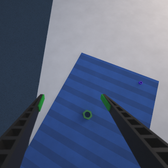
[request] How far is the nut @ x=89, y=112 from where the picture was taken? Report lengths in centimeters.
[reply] 28.8 centimeters
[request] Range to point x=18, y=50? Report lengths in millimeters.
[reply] 1298 millimeters
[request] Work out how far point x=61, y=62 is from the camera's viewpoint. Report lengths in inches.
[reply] 14.1 inches
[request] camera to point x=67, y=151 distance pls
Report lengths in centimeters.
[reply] 24.9 centimeters
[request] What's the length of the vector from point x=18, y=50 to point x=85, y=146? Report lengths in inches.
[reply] 64.3 inches
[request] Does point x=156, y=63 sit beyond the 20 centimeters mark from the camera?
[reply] yes
